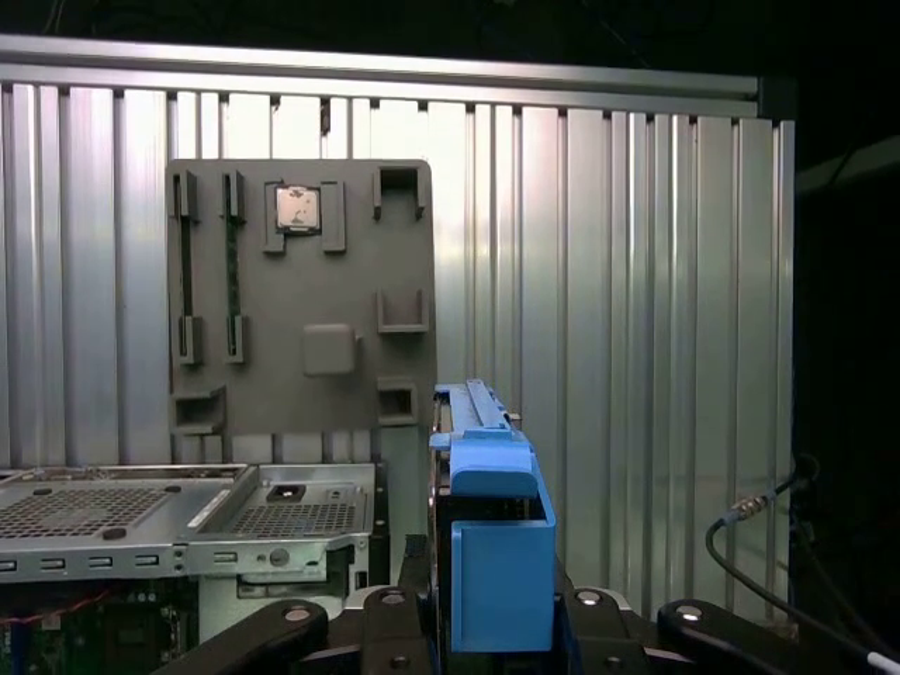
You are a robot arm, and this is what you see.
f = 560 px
[request] What's the grey plastic holder tray at 301,260's width? Answer in inches. No need to be exact.
[reply] 8 in
[request] what is distance of the grey plastic holder tray at 301,260 to the camera
Answer in inches. No need to be exact.
[reply] 17 in
